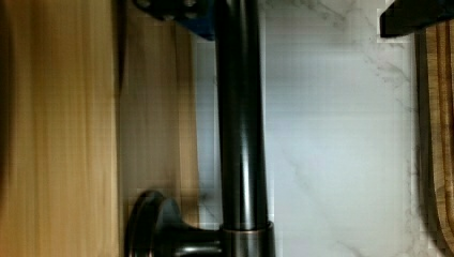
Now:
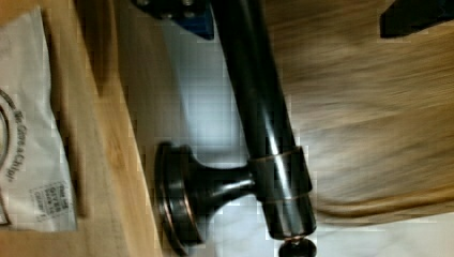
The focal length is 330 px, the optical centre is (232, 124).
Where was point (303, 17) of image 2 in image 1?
out of view
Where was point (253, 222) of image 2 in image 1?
out of view
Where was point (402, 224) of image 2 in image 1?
out of view
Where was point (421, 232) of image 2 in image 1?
out of view
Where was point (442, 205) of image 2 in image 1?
out of view
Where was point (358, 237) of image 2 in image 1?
out of view
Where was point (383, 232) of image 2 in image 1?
out of view
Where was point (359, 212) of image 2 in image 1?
out of view
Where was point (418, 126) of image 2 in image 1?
out of view
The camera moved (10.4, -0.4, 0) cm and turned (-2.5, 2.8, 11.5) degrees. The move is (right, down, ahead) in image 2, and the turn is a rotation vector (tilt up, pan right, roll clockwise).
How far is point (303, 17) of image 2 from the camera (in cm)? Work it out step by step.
Match in image 1: out of view, so can't triangulate
Estimated depth ≈ 21.2 cm
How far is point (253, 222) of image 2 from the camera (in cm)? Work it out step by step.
Match in image 1: out of view, so can't triangulate
Estimated depth ≈ 23.1 cm
